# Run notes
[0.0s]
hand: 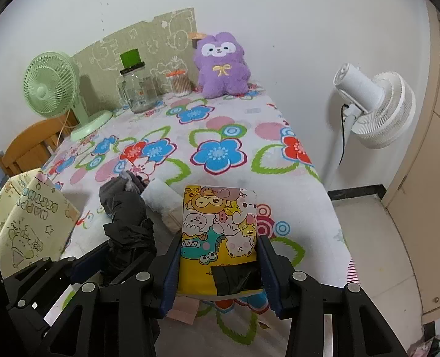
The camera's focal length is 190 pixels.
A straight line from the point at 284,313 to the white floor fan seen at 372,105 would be sixty-one centimetres long.
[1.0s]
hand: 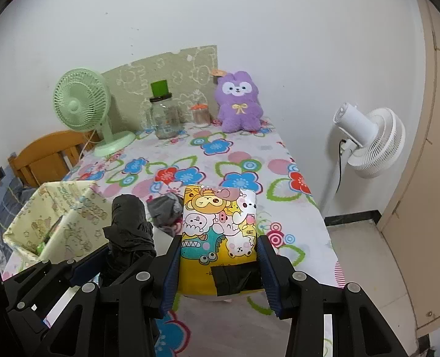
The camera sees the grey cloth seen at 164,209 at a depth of twenty-seven centimetres.
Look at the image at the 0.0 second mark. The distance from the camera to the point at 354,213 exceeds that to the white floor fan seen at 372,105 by fifty-three centimetres.
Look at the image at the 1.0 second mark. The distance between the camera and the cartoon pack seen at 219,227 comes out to eleven centimetres.
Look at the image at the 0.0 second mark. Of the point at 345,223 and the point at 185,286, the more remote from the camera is the point at 345,223.
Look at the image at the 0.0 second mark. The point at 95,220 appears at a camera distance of twenty-one centimetres.
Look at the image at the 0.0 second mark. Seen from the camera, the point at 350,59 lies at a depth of forty-six centimetres.
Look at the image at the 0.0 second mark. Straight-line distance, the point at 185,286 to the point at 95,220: nineteen centimetres.
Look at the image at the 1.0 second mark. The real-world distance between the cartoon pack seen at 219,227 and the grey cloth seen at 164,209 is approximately seventeen centimetres.
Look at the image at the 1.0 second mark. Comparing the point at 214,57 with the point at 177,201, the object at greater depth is the point at 214,57.
